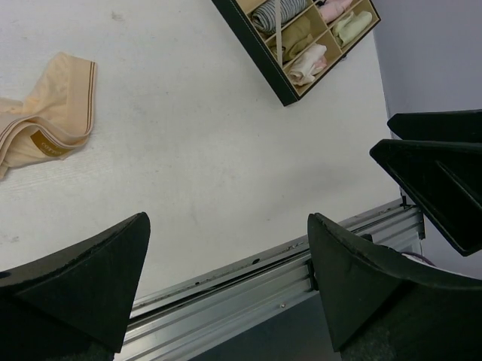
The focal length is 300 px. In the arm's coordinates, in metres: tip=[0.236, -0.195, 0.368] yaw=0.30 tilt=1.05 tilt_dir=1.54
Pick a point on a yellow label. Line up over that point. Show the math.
Yellow label: at (44, 144)
Going straight down, the gripper lands at: (126, 208)
Gap right in the picture ≈ -0.110 m
Gap up in the picture ≈ 0.080 m
Picture right, in the arm's axes = (cos(yaw), sin(yaw)) = (cos(0.30), sin(0.30)) = (0.955, 0.296)
Picture up, in the arm's axes = (-sin(yaw), cos(yaw)) = (-0.296, 0.955)
Move = gap right × picture right + gap up × picture up = -0.110 × (0.955, 0.296) + 0.080 × (-0.296, 0.955) = (-0.129, 0.044) m
New position = tip + move = (0.236, -0.195) + (-0.129, 0.044) = (0.107, -0.151) m
Length of the move = √((-0.129)² + 0.044²) = 0.136 m
Lined up to begin with (within 0.02 m)? 0.136 ≥ 0.02, so no
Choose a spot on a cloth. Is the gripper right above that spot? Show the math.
Cloth: at (42, 128)
Going straight down, the gripper lands at: (126, 208)
Gap right in the picture ≈ -0.111 m
Gap up in the picture ≈ 0.097 m
Picture right, in the arm's axes = (cos(yaw), sin(yaw)) = (cos(0.30), sin(0.30)) = (0.955, 0.296)
Picture up, in the arm's axes = (-sin(yaw), cos(yaw)) = (-0.296, 0.955)
Move = gap right × picture right + gap up × picture up = -0.111 × (0.955, 0.296) + 0.097 × (-0.296, 0.955) = (-0.135, 0.060) m
New position = tip + move = (0.236, -0.195) + (-0.135, 0.060) = (0.101, -0.135) m
Length of the move = √((-0.135)² + 0.060²) = 0.148 m
Lined up (within 0.02 m)? 0.148 ≥ 0.02, so no
